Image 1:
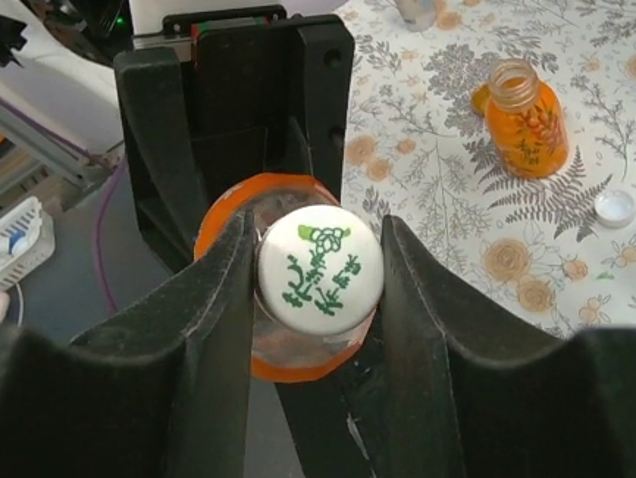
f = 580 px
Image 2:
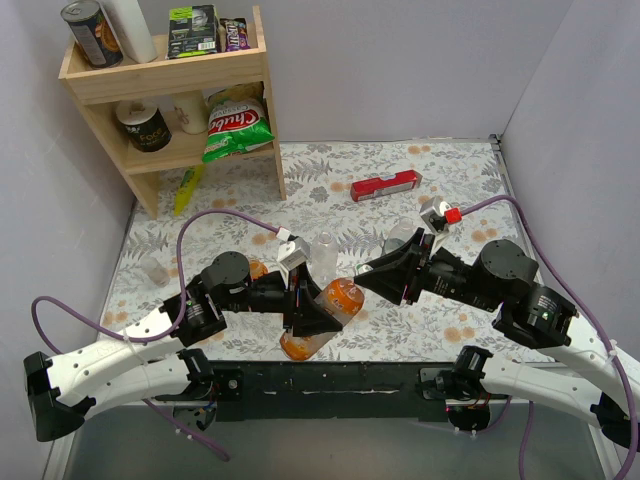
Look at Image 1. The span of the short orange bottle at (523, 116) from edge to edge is 0.063 m.
